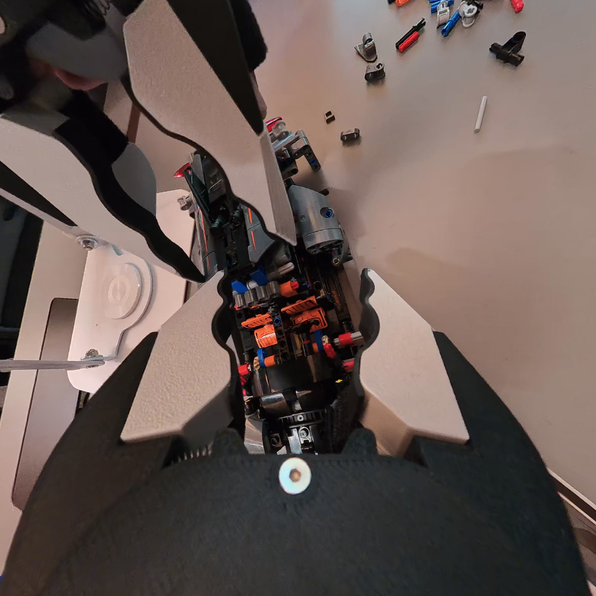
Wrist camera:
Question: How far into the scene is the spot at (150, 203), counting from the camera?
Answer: 13.8 cm

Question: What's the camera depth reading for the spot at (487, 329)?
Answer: 16.1 cm

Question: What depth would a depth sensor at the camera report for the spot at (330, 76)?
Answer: 23.0 cm

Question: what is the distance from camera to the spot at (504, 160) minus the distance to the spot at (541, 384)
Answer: 2.3 cm

